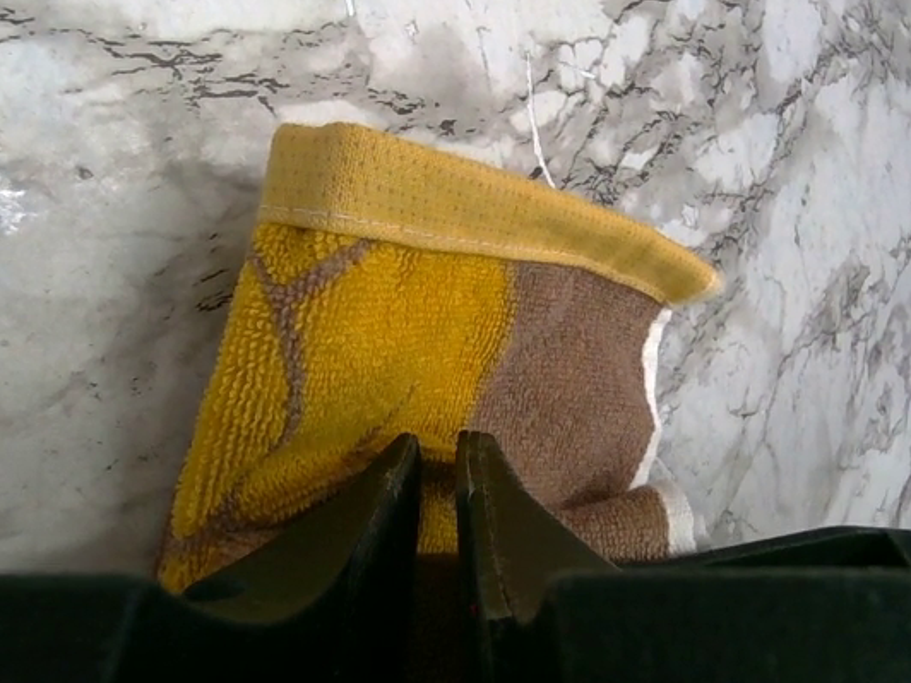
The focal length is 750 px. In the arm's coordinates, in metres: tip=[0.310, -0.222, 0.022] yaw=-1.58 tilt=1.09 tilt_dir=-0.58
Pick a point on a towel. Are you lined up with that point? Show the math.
Towel: at (452, 295)
Where the gripper would land, going straight down: (432, 446)
Error right in the image ≈ -0.002 m
Error up in the image ≈ 0.030 m
Image right, in the arm's axes = (cos(yaw), sin(yaw)) = (cos(-1.58), sin(-1.58)) = (-0.009, -1.000)
Image up, in the arm's axes = (-sin(yaw), cos(yaw)) = (1.000, -0.009)
Move = error right · image right + error up · image up = -0.002 · (-0.009, -1.000) + 0.030 · (1.000, -0.009) = (0.030, 0.002) m
Target = tip + move = (0.310, -0.222) + (0.030, 0.002) = (0.340, -0.220) m
Length of the move = √(0.030² + 0.002²) = 0.030 m
Lined up (within 0.02 m)? 0.030 ≥ 0.02, so no
